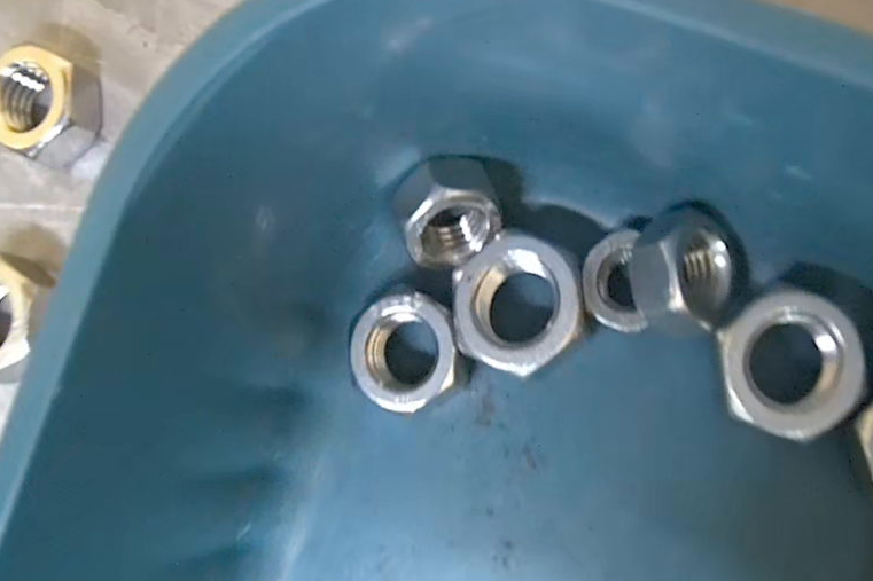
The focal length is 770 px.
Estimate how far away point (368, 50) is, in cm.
11.3
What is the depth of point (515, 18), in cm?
10.3
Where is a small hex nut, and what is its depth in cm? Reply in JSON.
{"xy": [685, 267], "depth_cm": 13.9}
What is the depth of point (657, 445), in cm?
15.4
